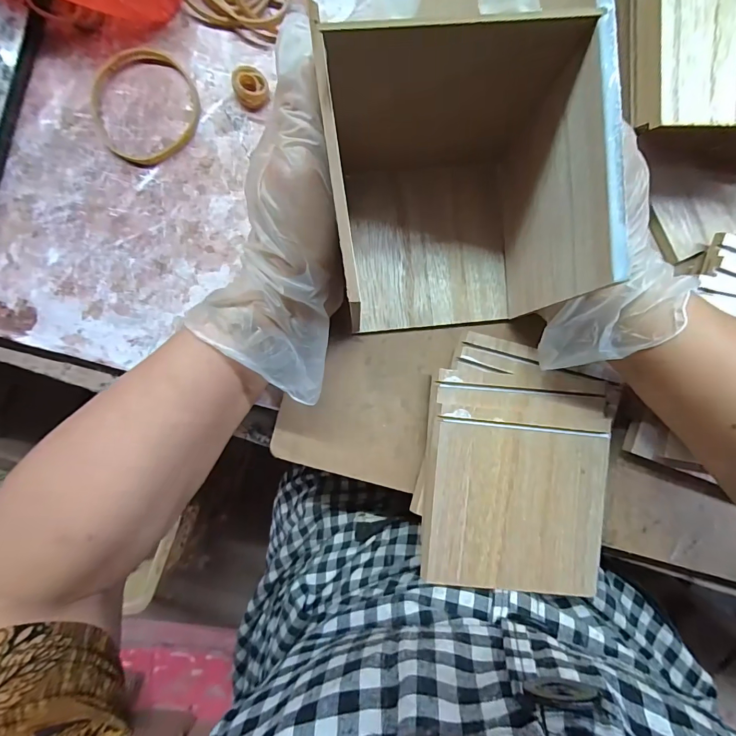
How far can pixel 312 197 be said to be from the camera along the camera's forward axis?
17.2 cm

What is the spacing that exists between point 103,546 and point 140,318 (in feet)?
0.452

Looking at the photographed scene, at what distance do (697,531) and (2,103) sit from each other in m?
0.510

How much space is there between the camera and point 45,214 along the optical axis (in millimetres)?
251

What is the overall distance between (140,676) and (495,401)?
1040mm

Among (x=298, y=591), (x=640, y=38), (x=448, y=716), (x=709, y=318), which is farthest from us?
(x=298, y=591)

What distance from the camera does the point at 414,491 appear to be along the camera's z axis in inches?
9.83

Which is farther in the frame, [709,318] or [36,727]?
[709,318]

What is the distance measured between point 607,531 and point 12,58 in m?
0.473

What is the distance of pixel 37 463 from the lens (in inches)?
7.36

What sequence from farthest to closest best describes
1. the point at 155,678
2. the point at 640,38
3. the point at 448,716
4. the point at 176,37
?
the point at 155,678 → the point at 176,37 → the point at 640,38 → the point at 448,716

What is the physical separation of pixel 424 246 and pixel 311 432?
13.9 cm

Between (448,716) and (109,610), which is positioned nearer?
(448,716)

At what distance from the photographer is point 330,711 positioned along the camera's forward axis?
0.149 m

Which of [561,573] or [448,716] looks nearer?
[448,716]

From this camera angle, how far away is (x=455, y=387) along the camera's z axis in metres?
0.243

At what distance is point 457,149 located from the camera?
0.240 m

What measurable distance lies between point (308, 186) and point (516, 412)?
0.171 metres

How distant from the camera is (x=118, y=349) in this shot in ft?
0.835

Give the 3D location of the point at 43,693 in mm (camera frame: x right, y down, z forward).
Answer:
(-124, 125, 151)

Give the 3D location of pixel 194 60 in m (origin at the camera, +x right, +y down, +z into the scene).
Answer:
(-0.108, -0.192, 0.245)

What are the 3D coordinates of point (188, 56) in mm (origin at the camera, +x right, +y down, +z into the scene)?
(-112, -194, 245)

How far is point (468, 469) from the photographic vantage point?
0.239 meters
